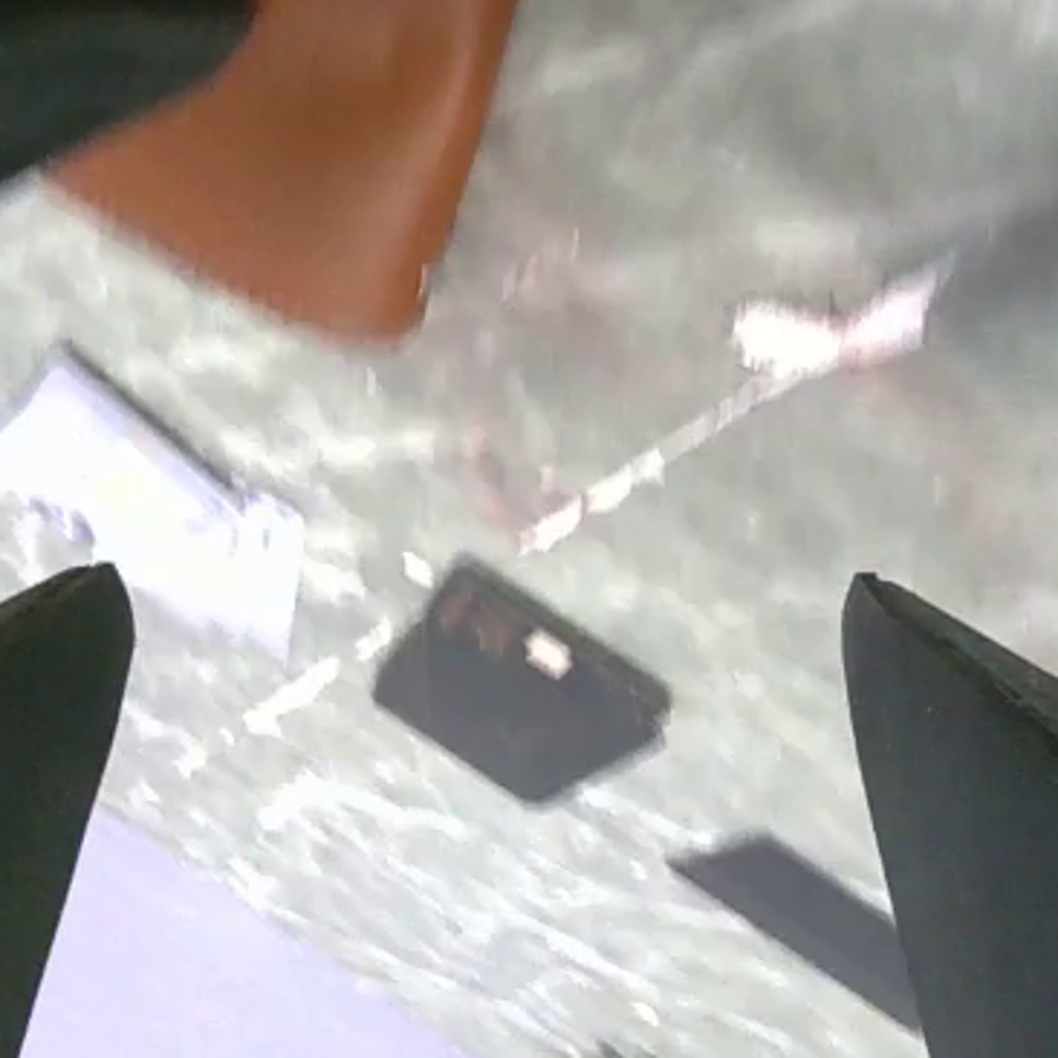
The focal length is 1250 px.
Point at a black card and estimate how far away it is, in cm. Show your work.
Location: (507, 686)
Endpoints: (416, 625), (623, 762)
Size in the image = √((623 − 416)² + (762 − 625)²) = 248 px
Real size ≈ 5.9 cm
Distance = focal length × real size / size in the image = 1250 × 5.9 / 248 = 29.7 cm
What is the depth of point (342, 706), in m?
0.364
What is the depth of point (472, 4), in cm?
14.8
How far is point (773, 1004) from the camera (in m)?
0.380
